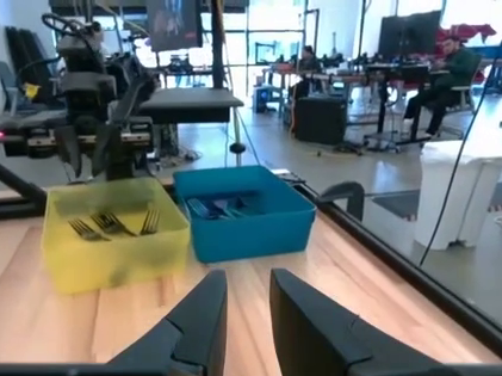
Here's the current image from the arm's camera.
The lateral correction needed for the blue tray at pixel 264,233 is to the right.
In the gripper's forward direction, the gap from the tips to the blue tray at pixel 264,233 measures 41 centimeters.
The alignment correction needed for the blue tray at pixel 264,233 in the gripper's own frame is 6 centimeters right and 16 centimeters down.
